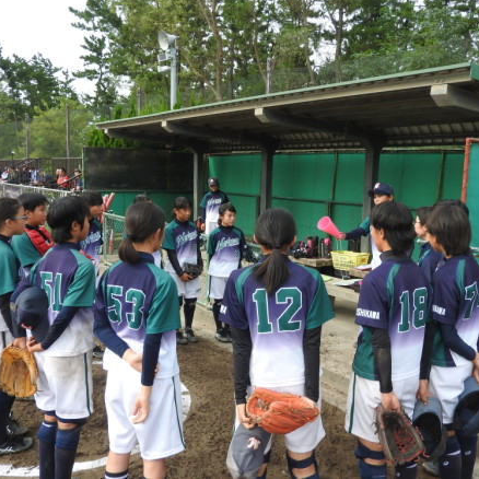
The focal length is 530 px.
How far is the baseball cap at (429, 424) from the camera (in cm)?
243.0
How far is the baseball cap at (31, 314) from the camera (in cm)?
252.0
